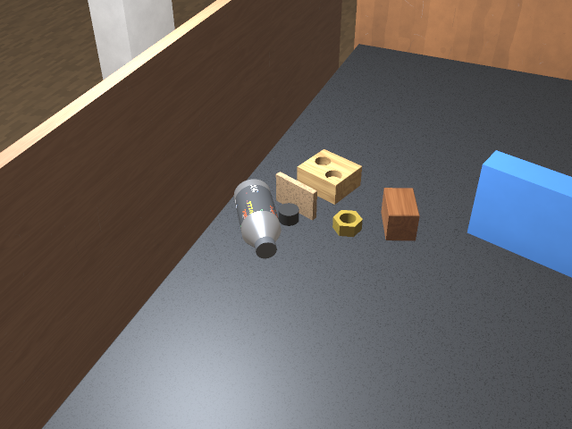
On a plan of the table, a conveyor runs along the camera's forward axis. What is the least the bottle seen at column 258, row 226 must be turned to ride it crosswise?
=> about 79 degrees
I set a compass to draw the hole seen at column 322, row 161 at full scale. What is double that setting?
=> about 2.7 centimeters
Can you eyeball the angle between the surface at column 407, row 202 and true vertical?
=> about 90 degrees
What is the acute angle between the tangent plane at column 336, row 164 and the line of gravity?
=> about 90 degrees
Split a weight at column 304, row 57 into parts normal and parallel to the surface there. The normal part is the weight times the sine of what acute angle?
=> about 0 degrees
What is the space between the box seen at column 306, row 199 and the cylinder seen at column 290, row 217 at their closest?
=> about 0.6 centimeters
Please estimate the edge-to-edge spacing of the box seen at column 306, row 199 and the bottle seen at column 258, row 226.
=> about 1.7 centimeters
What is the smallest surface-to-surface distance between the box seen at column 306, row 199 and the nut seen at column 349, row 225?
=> about 3.3 centimeters
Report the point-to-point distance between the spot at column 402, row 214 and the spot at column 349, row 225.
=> about 8.0 centimeters
